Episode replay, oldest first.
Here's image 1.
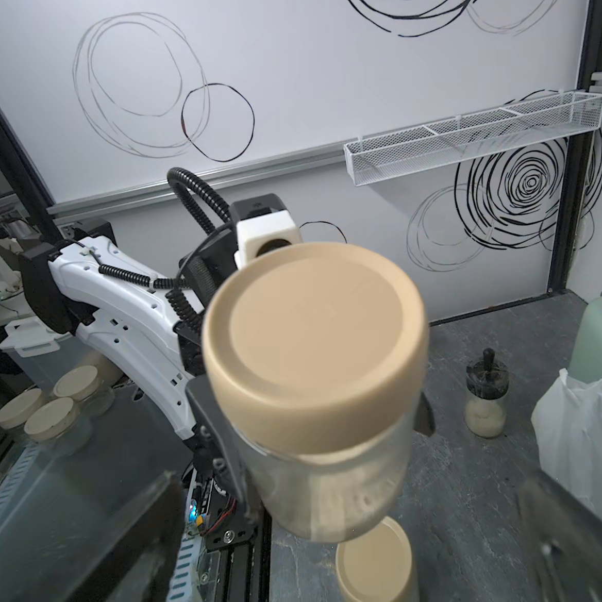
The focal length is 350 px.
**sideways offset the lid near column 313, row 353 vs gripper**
left by 14 mm

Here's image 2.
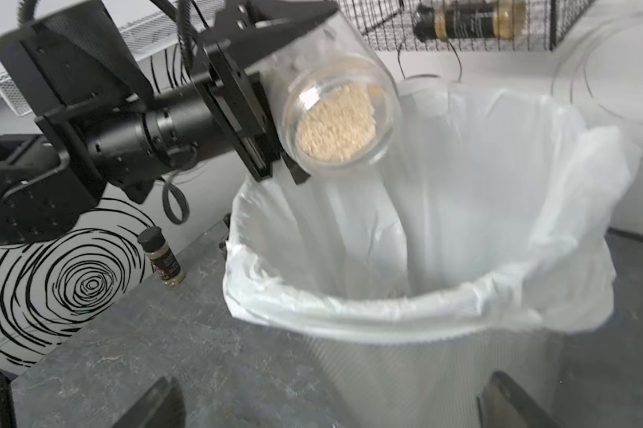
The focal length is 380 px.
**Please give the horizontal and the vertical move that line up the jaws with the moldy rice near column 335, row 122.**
left by 1 mm; up by 4 mm

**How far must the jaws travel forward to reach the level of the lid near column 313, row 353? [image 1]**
approximately 28 mm

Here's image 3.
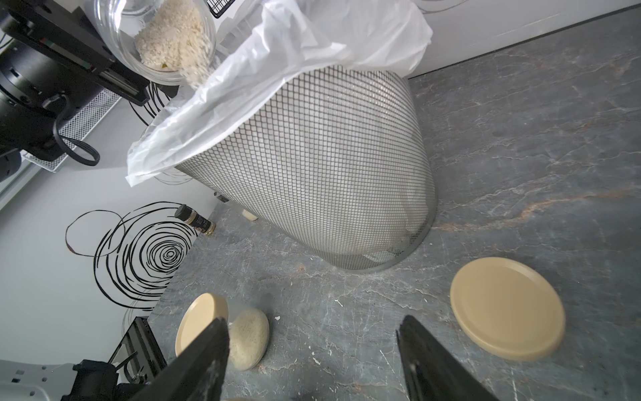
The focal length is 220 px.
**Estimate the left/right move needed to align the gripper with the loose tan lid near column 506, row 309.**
right by 175 mm

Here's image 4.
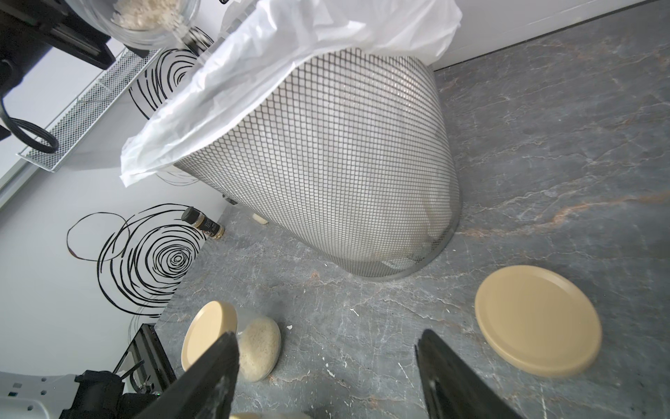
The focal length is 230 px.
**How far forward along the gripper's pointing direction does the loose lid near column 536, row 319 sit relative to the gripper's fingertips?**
approximately 77 mm

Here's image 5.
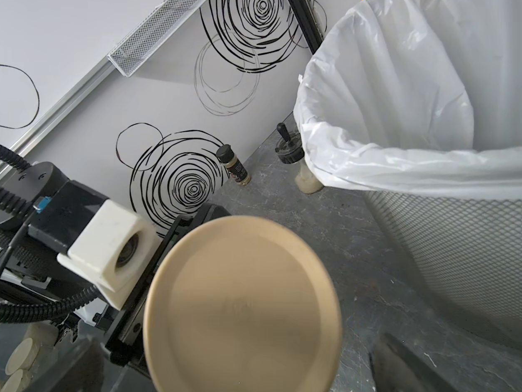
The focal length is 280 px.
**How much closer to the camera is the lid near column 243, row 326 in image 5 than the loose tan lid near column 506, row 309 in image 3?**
100 mm

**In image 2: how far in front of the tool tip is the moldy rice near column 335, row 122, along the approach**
approximately 175 mm

